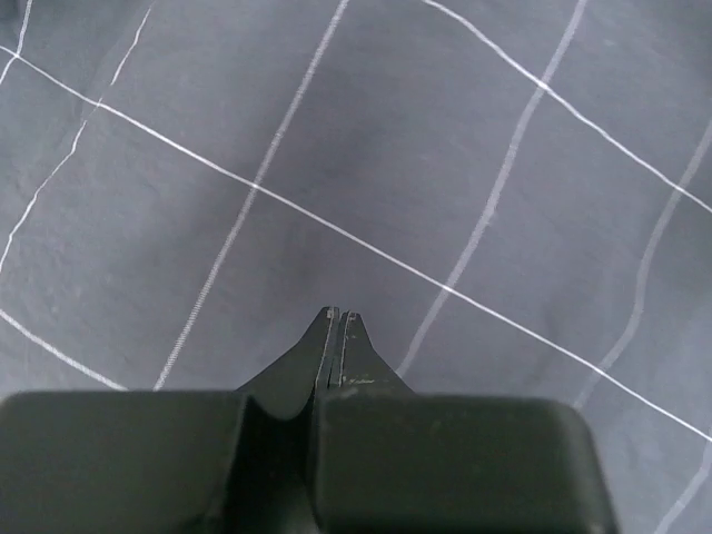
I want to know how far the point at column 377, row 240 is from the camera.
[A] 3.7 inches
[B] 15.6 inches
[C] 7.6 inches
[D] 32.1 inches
C
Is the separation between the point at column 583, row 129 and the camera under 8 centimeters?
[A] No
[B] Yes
A
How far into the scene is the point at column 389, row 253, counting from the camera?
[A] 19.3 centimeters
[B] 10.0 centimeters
A
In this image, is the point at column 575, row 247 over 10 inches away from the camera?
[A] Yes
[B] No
B
